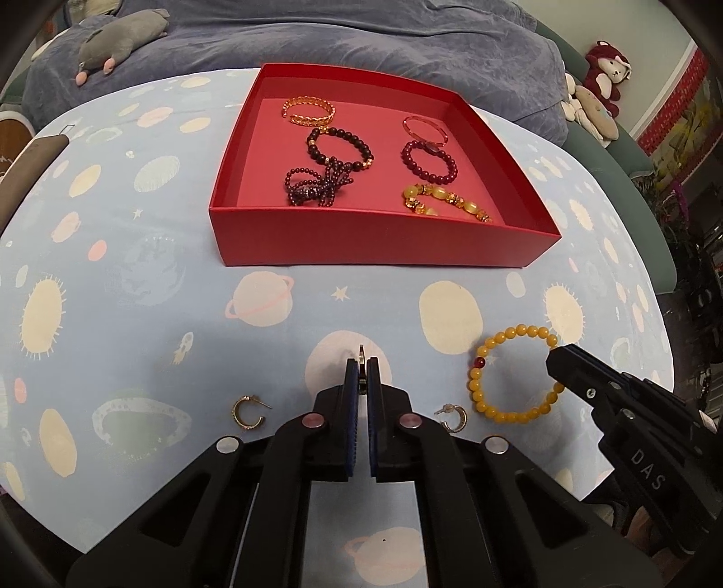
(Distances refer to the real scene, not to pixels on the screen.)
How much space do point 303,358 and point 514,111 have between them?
3.660 ft

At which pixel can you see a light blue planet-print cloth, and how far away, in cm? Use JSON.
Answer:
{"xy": [135, 271], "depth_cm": 13.8}

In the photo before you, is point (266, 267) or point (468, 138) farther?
point (468, 138)

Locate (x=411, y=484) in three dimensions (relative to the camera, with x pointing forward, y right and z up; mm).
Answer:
(124, 27, -103)

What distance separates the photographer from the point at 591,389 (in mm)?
96

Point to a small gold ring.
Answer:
[361,353]

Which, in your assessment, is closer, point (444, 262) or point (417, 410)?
point (417, 410)

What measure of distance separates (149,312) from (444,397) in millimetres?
185

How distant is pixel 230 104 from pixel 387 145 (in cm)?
18.9

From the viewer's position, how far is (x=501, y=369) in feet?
0.561

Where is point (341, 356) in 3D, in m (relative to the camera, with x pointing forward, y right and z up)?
(0.148, -0.011, -0.034)

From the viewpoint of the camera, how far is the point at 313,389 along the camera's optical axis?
137 millimetres

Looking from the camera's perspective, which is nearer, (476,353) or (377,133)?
(476,353)

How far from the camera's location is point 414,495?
0.396 feet

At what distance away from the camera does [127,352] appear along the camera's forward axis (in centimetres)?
11.7

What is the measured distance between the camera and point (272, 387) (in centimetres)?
13.2

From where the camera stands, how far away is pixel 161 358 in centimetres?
12.3

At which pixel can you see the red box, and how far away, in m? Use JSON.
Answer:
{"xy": [361, 246], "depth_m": 0.156}

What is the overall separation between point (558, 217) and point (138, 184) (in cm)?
46.4

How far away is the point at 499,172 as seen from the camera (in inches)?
9.19
